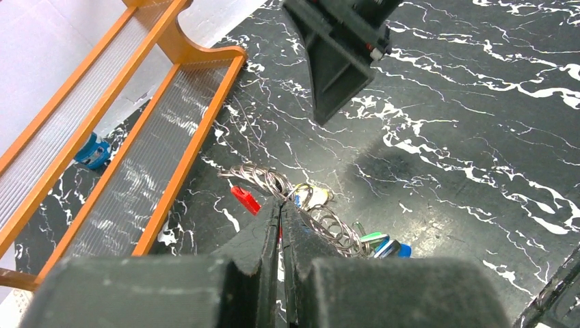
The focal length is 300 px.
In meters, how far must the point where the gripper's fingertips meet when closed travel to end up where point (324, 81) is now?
0.164

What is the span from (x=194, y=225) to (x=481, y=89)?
427mm

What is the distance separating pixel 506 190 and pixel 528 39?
23.2 centimetres

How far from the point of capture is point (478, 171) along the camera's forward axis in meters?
0.323

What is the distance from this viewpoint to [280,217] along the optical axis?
0.368 ft

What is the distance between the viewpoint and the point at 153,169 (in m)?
0.517

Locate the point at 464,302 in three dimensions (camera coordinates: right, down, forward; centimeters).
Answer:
(1.8, 1.4, 3.0)

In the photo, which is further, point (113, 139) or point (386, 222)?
point (113, 139)

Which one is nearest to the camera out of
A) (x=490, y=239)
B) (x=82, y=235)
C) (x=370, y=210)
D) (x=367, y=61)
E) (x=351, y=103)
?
(x=367, y=61)

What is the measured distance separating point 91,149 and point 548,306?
691 millimetres

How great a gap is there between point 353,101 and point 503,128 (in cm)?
18.9

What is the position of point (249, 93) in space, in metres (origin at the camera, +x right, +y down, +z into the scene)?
(-0.065, -0.135, 0.542)

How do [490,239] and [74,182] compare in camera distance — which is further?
[74,182]

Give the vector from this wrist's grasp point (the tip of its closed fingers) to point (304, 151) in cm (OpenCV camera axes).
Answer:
(3.0, -4.0, 27.5)

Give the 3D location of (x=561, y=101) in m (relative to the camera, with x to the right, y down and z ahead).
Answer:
(0.314, -0.074, 0.331)

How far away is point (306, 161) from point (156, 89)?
432 mm

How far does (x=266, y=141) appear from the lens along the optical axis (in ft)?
1.512

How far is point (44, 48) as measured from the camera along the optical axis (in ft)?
1.660

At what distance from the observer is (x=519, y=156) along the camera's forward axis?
317mm

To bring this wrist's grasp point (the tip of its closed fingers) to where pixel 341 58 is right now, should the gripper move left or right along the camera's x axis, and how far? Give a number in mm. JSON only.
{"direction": "right", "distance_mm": 52}

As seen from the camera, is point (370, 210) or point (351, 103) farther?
point (351, 103)

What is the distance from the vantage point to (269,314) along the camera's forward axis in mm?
62

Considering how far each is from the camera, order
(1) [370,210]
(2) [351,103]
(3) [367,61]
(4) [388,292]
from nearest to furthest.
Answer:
(4) [388,292] < (3) [367,61] < (1) [370,210] < (2) [351,103]

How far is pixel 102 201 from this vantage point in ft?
1.686

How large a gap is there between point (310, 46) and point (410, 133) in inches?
7.72

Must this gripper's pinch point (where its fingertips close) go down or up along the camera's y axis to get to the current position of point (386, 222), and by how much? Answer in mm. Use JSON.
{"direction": "down", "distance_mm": 44}

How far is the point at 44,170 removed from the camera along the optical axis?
0.363 metres
